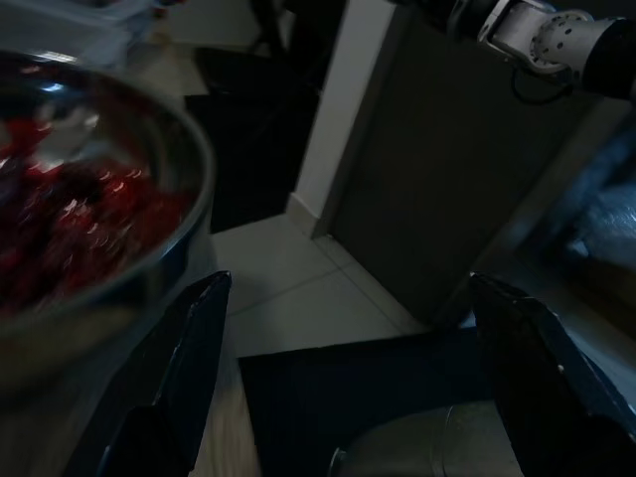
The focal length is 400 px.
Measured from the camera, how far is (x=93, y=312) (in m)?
0.133

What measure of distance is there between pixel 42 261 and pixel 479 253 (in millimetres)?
1040

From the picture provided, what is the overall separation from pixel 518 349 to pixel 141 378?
73 mm

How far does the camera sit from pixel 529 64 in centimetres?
38.8

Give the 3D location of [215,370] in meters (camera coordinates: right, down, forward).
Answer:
(-0.024, 0.031, 0.094)

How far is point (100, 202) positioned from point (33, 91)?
0.235ft

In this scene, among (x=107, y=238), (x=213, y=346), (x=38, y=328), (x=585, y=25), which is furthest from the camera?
(x=585, y=25)

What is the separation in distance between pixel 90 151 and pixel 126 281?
0.122 metres

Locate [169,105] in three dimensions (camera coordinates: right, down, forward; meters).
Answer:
(-0.081, -0.073, 0.216)

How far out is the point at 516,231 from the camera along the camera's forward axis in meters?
0.980

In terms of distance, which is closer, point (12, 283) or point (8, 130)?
point (12, 283)

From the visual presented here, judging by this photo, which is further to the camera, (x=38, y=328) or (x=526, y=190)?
(x=526, y=190)

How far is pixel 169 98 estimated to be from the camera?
8.67 inches

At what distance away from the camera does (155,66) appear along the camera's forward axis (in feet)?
1.413

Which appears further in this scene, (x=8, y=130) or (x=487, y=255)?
(x=487, y=255)

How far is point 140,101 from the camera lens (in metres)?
0.221

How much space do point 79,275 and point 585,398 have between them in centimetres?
18.9

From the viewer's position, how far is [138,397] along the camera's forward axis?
64mm

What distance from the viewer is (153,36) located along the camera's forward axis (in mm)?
443

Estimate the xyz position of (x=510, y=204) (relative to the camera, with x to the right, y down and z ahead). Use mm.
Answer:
(467, -86, 962)

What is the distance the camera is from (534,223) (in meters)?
0.957

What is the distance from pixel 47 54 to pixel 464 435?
15.04 inches

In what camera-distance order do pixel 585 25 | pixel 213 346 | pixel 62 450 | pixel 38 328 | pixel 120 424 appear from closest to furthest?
pixel 120 424, pixel 213 346, pixel 38 328, pixel 62 450, pixel 585 25
